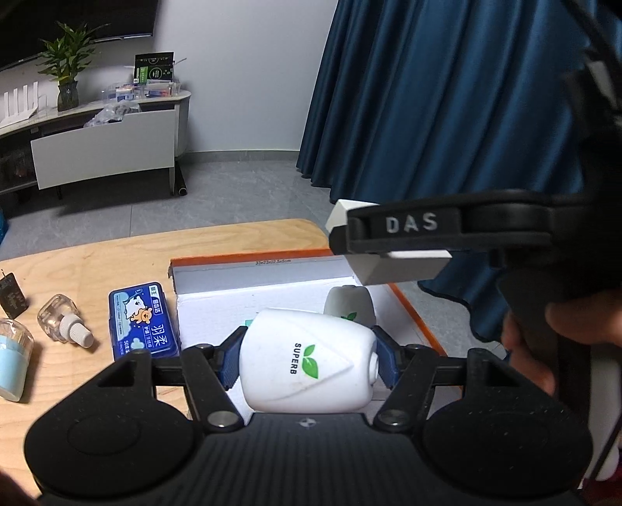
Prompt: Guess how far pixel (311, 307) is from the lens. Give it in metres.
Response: The depth is 0.315 m.

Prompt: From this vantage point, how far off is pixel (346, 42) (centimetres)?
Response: Approximately 112.2 cm.

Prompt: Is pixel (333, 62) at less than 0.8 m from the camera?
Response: No

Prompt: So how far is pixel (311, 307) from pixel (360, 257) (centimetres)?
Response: Close to 16.5 cm.

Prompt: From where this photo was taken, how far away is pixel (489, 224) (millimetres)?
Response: 84 mm from the camera.

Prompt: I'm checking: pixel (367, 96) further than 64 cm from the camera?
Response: Yes

